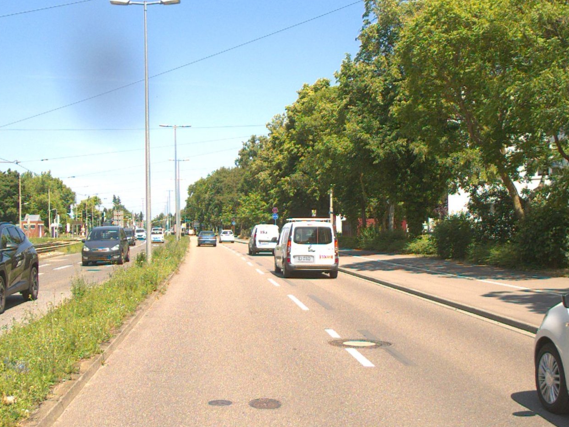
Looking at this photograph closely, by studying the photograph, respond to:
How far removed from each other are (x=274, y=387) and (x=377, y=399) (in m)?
1.10

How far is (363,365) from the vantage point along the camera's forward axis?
8.31 m

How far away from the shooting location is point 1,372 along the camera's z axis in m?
5.98

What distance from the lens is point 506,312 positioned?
13.0 metres

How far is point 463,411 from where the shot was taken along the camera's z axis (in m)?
6.26

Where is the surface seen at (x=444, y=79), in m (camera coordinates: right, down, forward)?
(5.52, -4.40, 26.01)

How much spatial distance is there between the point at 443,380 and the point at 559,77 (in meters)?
13.5

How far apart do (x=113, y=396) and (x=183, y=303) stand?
856 cm

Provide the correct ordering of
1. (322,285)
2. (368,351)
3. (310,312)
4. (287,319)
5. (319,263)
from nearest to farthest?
(368,351) → (287,319) → (310,312) → (322,285) → (319,263)

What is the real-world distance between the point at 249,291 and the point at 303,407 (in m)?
12.0

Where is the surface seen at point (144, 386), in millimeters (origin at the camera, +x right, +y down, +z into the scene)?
(-1368, 1615, 7113)

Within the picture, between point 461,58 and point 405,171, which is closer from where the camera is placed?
point 461,58

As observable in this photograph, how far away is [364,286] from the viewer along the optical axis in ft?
66.8

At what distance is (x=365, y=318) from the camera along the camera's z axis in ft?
42.0

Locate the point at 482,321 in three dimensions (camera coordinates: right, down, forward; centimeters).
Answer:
(333, 173, 1259)

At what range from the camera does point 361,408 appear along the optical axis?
251 inches

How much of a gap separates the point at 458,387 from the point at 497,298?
341 inches

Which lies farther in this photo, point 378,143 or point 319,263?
point 378,143

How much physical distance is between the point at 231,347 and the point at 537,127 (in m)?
13.7

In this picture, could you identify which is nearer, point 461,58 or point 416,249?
point 461,58

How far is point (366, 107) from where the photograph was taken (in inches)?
1589

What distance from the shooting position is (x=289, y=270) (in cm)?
2305

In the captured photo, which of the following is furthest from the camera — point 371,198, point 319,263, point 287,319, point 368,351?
point 371,198
